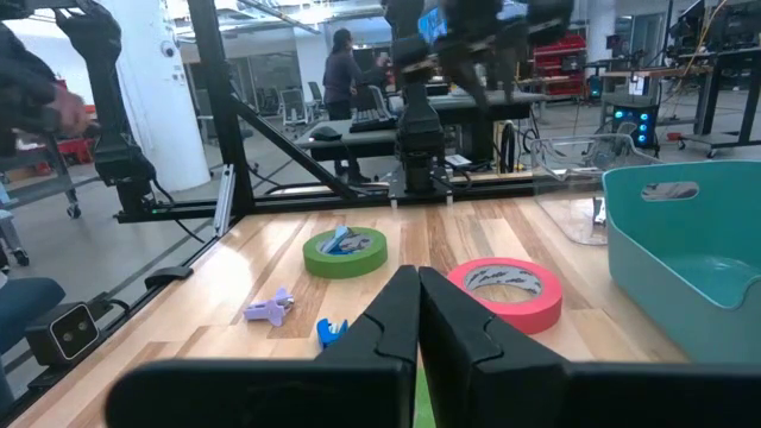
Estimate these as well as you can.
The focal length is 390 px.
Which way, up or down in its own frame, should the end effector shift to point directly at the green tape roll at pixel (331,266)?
down
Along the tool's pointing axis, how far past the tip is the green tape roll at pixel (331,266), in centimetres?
35.4 cm
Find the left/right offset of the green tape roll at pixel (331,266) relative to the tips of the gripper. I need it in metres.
0.078 m left
